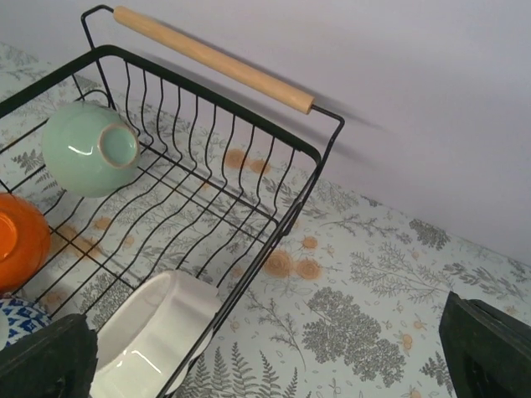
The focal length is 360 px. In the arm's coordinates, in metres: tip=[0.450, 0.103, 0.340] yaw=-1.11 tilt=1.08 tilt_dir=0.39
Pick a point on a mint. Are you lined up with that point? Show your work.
Mint: at (89, 149)
Where the gripper would land, going straight down: below the image
Gap right in the image ≈ -0.176 m
Gap up in the image ≈ 0.256 m
Image right, in the arm's axes = (cos(yaw), sin(yaw)) = (cos(-1.11), sin(-1.11)) = (0.445, -0.896)
Image up, in the arm's axes = (-sin(yaw), cos(yaw)) = (0.896, 0.445)
Move = gap right * image right + gap up * image up = -0.176 * (0.445, -0.896) + 0.256 * (0.896, 0.445) = (0.151, 0.272) m
Goal = tip + move = (0.450, 0.103) + (0.151, 0.272) = (0.601, 0.375) m
Distance to move = sqrt(0.151^2 + 0.272^2) = 0.311 m
Lined up (within 0.02 m)? 0.311 >= 0.02, so no
